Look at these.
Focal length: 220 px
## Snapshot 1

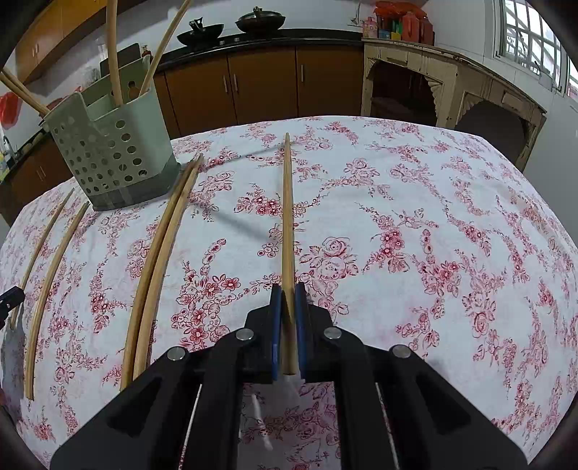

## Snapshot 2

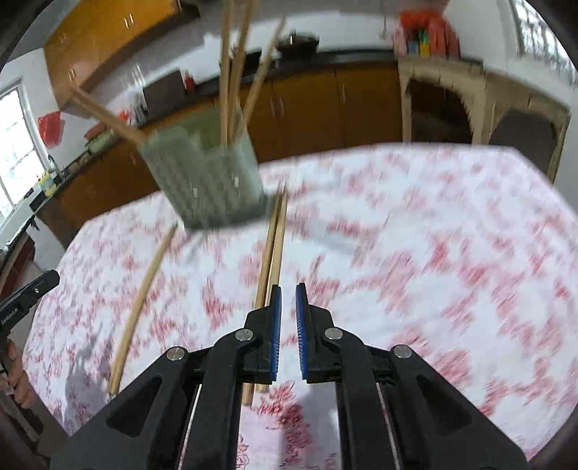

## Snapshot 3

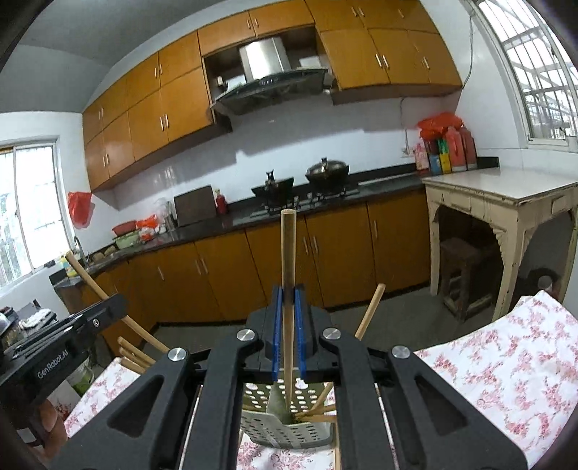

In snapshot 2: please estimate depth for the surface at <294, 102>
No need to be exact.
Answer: ~116 cm
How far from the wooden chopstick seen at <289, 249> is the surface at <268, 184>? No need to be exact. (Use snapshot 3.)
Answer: ~135 cm
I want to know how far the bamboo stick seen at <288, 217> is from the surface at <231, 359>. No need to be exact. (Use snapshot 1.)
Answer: ~12 cm
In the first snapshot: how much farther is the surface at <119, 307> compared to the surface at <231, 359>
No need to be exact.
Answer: ~6 cm
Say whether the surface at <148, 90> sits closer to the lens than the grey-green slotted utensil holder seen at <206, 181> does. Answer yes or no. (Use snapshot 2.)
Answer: No
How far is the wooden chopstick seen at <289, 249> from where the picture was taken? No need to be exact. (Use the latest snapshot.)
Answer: ~11 cm
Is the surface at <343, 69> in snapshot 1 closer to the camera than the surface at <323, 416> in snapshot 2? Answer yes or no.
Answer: No
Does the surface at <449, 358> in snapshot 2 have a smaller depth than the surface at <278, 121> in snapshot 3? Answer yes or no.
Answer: Yes
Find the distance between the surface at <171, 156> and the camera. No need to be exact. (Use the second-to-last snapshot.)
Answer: ~21 cm
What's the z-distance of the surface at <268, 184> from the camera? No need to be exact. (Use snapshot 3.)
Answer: ~141 cm
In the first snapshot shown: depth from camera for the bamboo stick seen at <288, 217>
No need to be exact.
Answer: ~17 cm
